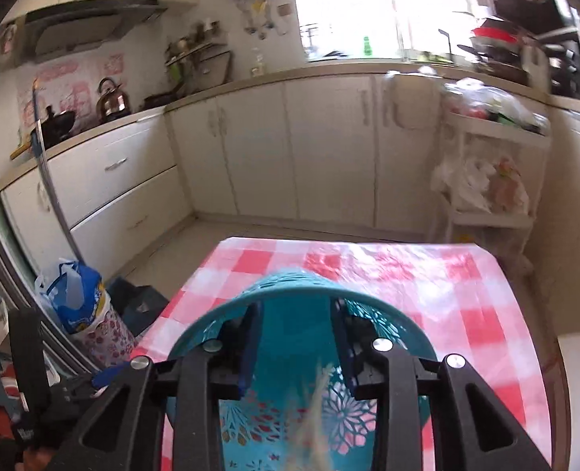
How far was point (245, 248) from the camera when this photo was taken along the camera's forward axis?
1.417 feet

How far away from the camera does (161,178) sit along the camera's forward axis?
4.136ft

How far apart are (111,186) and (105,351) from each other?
79.3cm

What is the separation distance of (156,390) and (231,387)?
0.084 feet

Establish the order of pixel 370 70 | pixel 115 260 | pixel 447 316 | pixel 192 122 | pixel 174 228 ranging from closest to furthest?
pixel 447 316
pixel 370 70
pixel 115 260
pixel 192 122
pixel 174 228

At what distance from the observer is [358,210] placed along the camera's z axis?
1069 mm

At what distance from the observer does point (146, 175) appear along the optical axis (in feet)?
3.830

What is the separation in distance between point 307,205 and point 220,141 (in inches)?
21.91

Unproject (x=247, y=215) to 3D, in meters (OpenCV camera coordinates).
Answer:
(-0.240, -0.113, 1.365)

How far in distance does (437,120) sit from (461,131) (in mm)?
141

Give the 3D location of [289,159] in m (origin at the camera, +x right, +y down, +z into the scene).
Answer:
(-0.002, -0.341, 1.071)

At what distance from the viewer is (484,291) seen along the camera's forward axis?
25.7 cm

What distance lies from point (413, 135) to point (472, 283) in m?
0.706

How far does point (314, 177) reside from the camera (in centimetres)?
107.2

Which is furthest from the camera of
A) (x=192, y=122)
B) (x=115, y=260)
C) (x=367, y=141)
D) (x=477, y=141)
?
(x=192, y=122)

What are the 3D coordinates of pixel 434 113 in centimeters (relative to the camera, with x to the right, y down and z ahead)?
(44.7, -38.4, 60.4)

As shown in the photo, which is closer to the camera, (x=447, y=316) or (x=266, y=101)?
(x=447, y=316)

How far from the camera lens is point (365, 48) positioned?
42.62 inches

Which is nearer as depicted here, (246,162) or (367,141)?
(367,141)

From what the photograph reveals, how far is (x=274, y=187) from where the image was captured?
1.186 meters

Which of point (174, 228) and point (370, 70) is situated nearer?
point (370, 70)

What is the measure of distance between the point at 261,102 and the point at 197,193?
28.40 inches

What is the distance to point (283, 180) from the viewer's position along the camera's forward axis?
1148mm
